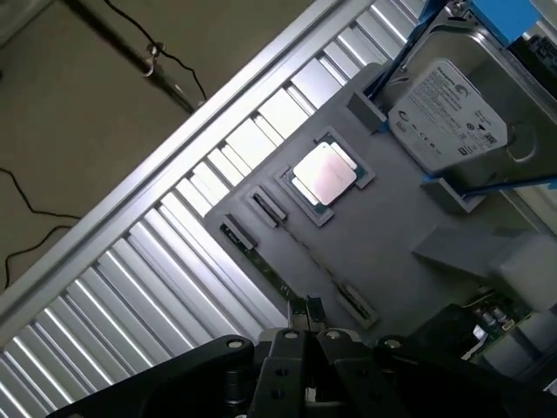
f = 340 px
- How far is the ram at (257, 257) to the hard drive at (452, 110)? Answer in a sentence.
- Between the ram and the hard drive, the distance is 17.8 cm.
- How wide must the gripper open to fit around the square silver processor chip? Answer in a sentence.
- The true width of the square silver processor chip is 4.2 cm.
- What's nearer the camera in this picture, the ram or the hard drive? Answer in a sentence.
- In this photo, of the ram and the hard drive, the one closer to the camera is the hard drive.
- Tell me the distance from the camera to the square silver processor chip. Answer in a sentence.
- The image puts the square silver processor chip at a depth of 28.1 cm.
